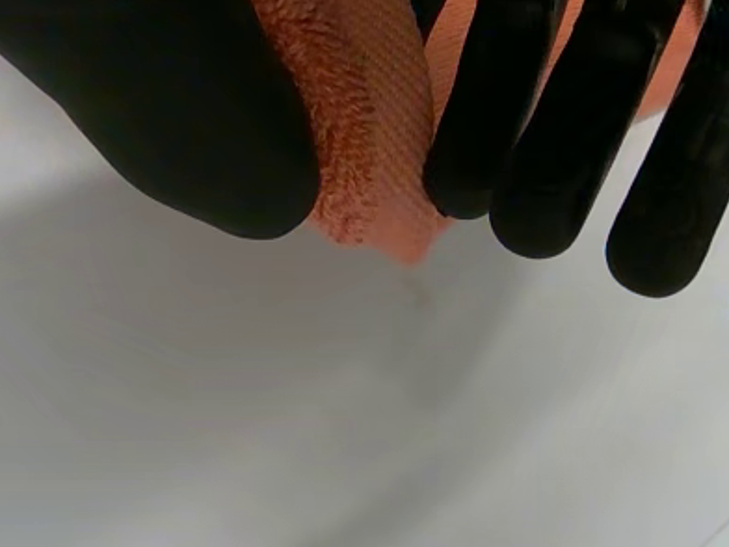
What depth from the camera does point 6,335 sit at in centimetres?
17.5

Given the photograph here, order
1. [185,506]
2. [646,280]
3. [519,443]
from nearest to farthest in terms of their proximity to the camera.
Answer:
[646,280] < [185,506] < [519,443]

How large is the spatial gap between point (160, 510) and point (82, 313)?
51 mm

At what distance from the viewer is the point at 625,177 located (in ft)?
0.803

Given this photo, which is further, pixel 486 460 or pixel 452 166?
pixel 486 460

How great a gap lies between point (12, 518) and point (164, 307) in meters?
0.057

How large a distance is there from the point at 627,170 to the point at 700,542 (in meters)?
0.126

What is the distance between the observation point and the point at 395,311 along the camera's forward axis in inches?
8.19

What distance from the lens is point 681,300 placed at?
244 millimetres

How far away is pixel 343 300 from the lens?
0.203 metres

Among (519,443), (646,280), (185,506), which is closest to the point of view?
(646,280)

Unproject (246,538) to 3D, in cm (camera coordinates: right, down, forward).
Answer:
(-2.9, 6.6, 18.5)

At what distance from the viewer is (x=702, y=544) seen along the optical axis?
0.755 ft

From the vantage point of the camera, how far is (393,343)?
20.6 centimetres

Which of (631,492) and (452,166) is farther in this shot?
(631,492)

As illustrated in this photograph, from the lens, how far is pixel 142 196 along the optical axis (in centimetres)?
19.0

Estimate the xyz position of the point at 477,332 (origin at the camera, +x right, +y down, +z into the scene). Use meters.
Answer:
(0.034, 0.017, 0.216)

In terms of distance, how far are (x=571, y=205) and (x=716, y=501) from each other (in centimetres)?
16.6

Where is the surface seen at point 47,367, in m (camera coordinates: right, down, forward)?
(-0.073, 0.022, 0.177)

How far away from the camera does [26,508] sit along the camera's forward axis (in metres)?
0.171

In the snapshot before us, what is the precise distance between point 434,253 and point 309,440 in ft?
0.210

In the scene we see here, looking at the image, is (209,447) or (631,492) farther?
(631,492)
